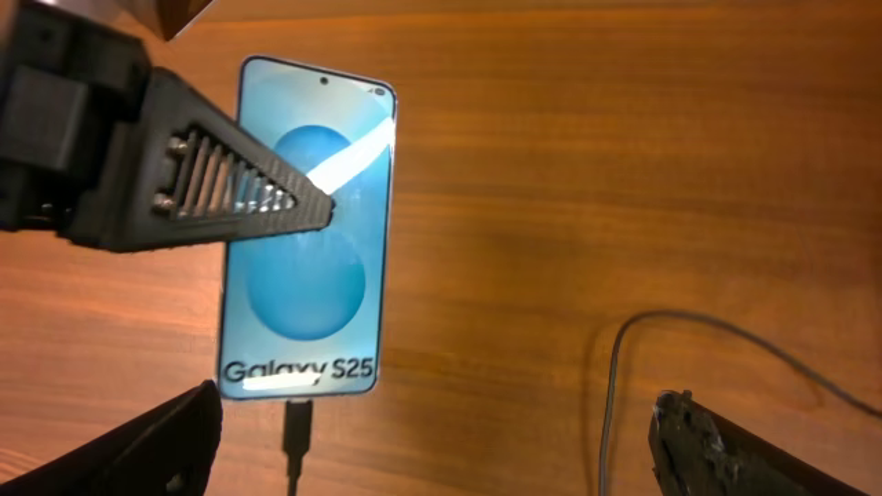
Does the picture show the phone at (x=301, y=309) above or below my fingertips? Above
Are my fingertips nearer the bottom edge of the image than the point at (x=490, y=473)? No
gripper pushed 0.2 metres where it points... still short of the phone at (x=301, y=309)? No
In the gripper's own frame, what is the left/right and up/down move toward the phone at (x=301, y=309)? Left by 0.060 metres, then down by 0.036 metres
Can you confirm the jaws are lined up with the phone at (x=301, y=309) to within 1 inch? No
